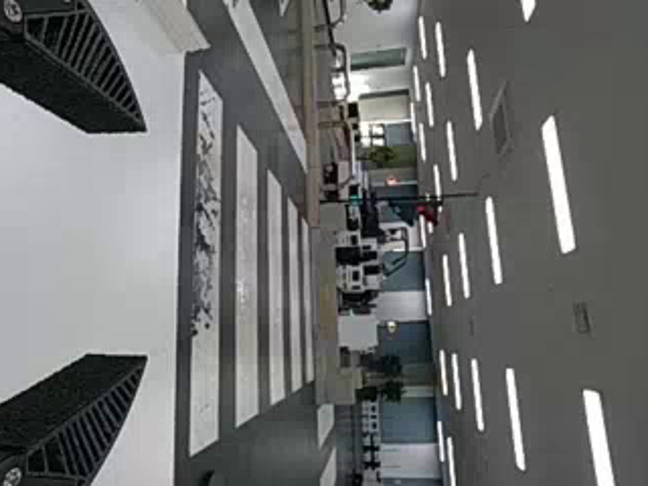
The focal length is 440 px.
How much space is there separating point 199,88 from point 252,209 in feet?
3.974

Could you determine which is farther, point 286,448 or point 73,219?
point 286,448

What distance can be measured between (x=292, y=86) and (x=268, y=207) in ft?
8.301

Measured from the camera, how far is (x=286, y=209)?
16.633 ft

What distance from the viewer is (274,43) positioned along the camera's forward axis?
4963 mm

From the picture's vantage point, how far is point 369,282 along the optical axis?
9996 millimetres

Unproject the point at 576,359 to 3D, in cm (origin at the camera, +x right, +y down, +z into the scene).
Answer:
(220.6, 102.3, 395.0)

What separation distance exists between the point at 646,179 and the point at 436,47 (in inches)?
319.25

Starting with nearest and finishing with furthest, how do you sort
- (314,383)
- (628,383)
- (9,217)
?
(9,217) → (628,383) → (314,383)

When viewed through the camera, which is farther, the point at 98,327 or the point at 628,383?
the point at 628,383

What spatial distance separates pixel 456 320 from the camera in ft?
32.054

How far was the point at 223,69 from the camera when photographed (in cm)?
317.1

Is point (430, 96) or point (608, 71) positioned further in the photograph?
point (430, 96)

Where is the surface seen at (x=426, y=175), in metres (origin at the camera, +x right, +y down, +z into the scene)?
(2.826, -1.890, 12.386)

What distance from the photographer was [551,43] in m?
4.092

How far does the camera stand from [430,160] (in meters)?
11.706

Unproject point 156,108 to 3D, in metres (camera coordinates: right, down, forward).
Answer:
(-0.232, -0.187, 0.596)

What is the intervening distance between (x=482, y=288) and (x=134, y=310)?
735.6cm

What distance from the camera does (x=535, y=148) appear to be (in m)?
4.642

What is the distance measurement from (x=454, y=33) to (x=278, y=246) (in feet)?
19.917

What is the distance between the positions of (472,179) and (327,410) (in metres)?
4.522

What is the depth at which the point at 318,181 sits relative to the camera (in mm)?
6970

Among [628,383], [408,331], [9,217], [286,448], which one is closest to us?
[9,217]
